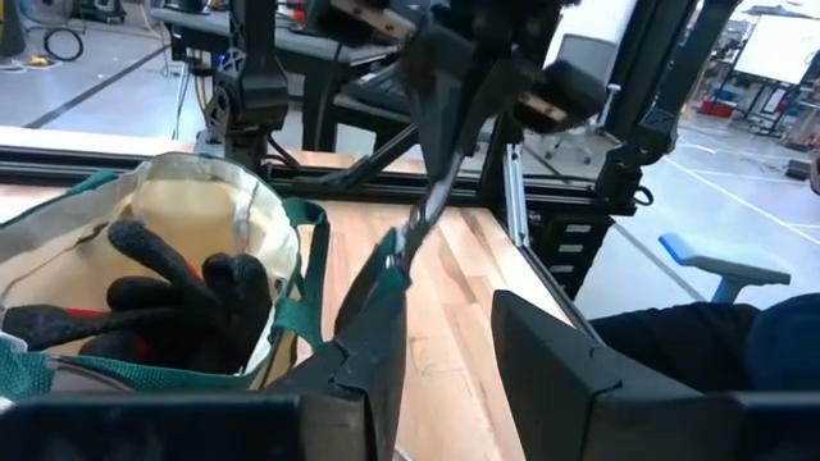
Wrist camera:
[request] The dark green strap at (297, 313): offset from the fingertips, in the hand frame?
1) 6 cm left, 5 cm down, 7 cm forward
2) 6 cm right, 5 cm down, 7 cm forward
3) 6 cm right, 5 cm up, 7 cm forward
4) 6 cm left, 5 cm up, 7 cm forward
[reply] 1
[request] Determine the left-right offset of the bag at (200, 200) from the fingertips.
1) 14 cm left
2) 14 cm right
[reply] 1
